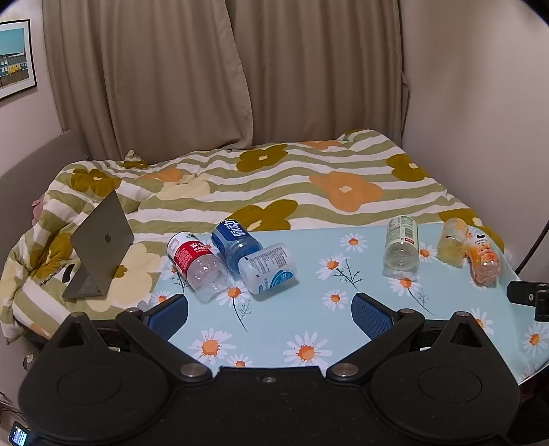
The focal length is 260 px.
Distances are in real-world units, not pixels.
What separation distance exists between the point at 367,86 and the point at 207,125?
966mm

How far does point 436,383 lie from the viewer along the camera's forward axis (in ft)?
0.156

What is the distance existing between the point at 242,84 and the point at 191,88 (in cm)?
28.9

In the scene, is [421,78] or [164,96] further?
[164,96]

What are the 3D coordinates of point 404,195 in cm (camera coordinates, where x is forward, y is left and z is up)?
(84.9, -50.5, 16.0)

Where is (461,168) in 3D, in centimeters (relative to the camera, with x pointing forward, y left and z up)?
(87.5, -86.0, 31.0)

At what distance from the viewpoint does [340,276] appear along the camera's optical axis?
0.400 meters

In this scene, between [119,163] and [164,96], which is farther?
[119,163]

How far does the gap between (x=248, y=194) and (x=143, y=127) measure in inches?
36.53

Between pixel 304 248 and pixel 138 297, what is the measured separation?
0.469 meters

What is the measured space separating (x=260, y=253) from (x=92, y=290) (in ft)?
1.925

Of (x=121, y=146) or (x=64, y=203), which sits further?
(x=121, y=146)

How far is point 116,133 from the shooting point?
51.05 inches

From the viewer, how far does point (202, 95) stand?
3.888ft

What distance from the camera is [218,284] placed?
0.389 meters

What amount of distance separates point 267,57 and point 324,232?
1.152 m

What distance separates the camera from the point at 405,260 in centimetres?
36.8

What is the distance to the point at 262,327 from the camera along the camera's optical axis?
34.3 centimetres

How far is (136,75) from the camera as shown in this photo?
1.099 metres

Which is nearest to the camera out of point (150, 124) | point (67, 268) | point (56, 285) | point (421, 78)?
point (56, 285)

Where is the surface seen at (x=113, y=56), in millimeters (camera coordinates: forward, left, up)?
(982, 898, 1050)

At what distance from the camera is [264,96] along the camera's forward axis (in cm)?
126.6

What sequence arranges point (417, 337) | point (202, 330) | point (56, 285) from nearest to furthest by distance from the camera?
point (417, 337), point (202, 330), point (56, 285)
